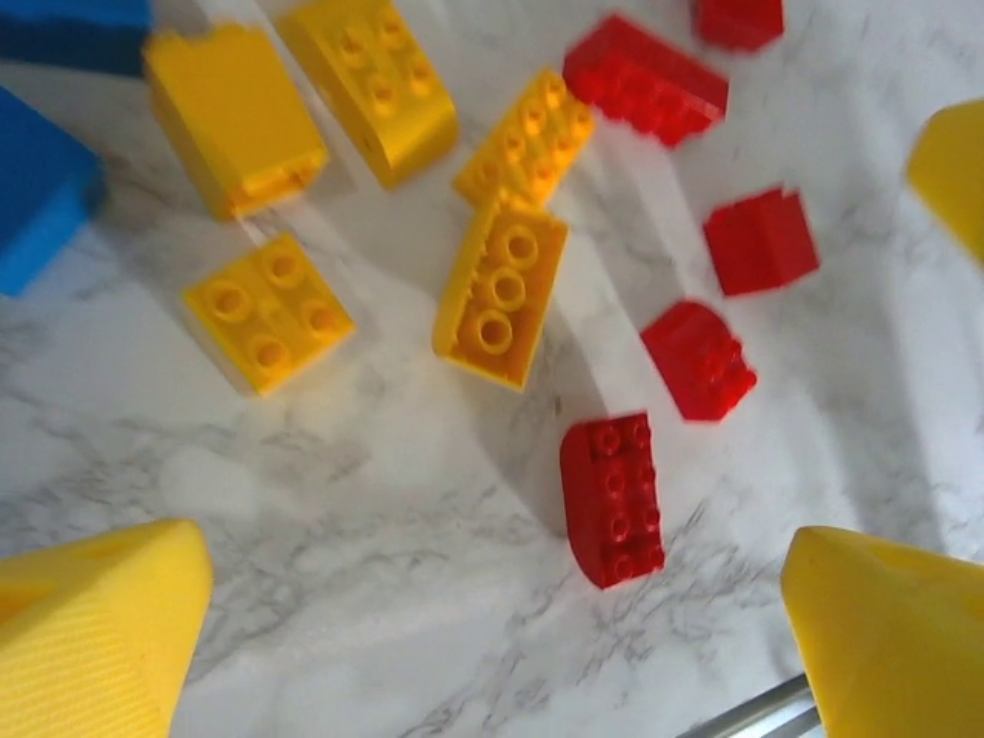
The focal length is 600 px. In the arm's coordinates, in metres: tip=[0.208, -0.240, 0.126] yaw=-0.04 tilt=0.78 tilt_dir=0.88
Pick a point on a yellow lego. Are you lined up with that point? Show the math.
Yellow lego: at (231, 111)
Spot straight below the gripper: (318, 480)
Offset right in the image ≈ -0.034 m
Offset up in the image ≈ 0.101 m
Image right, in the arm's axes = (cos(yaw), sin(yaw)) = (cos(-0.04), sin(-0.04)) = (0.999, -0.040)
Image up, in the arm's axes = (-sin(yaw), cos(yaw)) = (0.040, 0.999)
Move = offset right × image right + offset up × image up = -0.034 × (0.999, -0.040) + 0.101 × (0.040, 0.999) = (-0.030, 0.102) m
Goal = tip + move = (0.208, -0.240) + (-0.030, 0.102) = (0.178, -0.138) m
Distance to move = √((-0.030)² + 0.102²) = 0.106 m
Lined up (within 0.02 m)? 0.106 ≥ 0.02, so no
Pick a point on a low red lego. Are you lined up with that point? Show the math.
Low red lego: at (695, 352)
Spot straight below the gripper: (318, 480)
Offset right in the image ≈ 0.148 m
Offset up in the image ≈ 0.047 m
Image right, in the arm's axes = (cos(yaw), sin(yaw)) = (cos(-0.04), sin(-0.04)) = (0.999, -0.040)
Image up, in the arm's axes = (-sin(yaw), cos(yaw)) = (0.040, 0.999)
Move = offset right × image right + offset up × image up = 0.148 × (0.999, -0.040) + 0.047 × (0.040, 0.999) = (0.150, 0.041) m
Goal = tip + move = (0.208, -0.240) + (0.150, 0.041) = (0.358, -0.199) m
Distance to move = √(0.150² + 0.041²) = 0.156 m
Lined up (within 0.02 m)? 0.156 ≥ 0.02, so no
